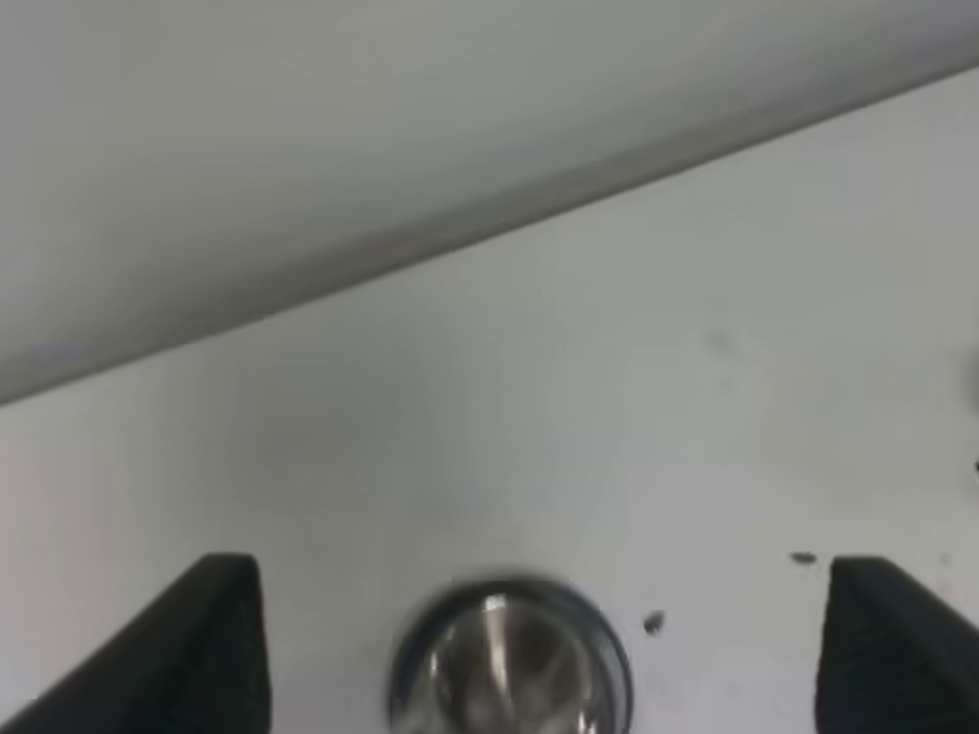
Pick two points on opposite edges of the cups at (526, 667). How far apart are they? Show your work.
Physical size: about 9.1 cm
Opposite edges: (393, 667), (628, 667)
Size in pixels = 628 - 393 = 235 px
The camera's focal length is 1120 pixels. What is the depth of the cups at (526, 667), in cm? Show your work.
Depth = focal length * physical size / size in pixels = 1120 * 9.1 / 235 = 43.4 cm
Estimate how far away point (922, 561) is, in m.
0.475
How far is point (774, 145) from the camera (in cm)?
59.0
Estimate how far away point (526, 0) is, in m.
0.504
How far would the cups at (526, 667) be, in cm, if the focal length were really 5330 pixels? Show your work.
Depth = focal length * physical size / size in pixels = 5330 * 9.1 / 235 = 206.4 cm
